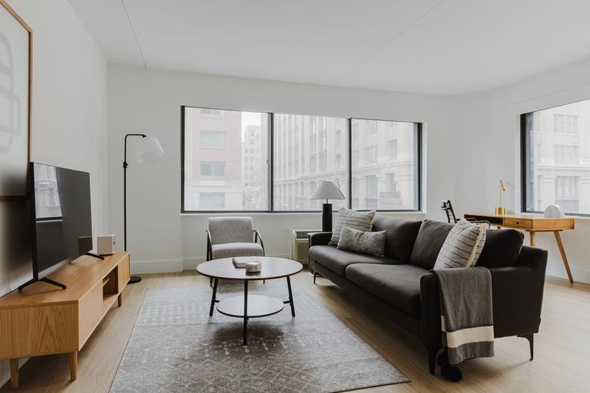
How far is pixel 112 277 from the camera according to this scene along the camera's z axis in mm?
3107

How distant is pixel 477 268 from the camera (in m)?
2.28

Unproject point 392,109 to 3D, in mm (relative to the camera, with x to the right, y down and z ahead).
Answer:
(1587, -1424, 6031)

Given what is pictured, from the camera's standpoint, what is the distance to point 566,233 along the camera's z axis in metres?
4.76

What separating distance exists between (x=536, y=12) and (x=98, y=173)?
188 inches

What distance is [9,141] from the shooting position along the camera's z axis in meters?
2.17

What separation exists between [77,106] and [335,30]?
2619 mm

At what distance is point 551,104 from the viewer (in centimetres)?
493

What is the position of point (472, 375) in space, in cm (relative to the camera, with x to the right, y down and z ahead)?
(105, 106, 218)

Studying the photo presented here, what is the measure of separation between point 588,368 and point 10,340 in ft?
10.9

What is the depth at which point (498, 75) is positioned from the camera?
17.0 ft

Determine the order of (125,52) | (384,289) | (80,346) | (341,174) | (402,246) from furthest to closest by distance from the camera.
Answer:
(341,174) → (125,52) → (402,246) → (384,289) → (80,346)

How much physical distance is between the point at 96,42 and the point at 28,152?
2.25 metres

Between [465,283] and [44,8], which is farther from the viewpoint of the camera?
[44,8]

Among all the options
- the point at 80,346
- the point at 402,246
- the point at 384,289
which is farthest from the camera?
the point at 402,246

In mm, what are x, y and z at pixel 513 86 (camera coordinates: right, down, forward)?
(3268, -1655, 5539)

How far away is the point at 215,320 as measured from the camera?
121 inches

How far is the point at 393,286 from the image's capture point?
2.52m

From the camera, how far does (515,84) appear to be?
551 centimetres

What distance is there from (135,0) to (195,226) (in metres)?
2.87

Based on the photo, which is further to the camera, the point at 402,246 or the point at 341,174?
the point at 341,174

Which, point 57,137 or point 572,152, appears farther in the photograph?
point 572,152

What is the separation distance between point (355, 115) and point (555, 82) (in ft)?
8.76
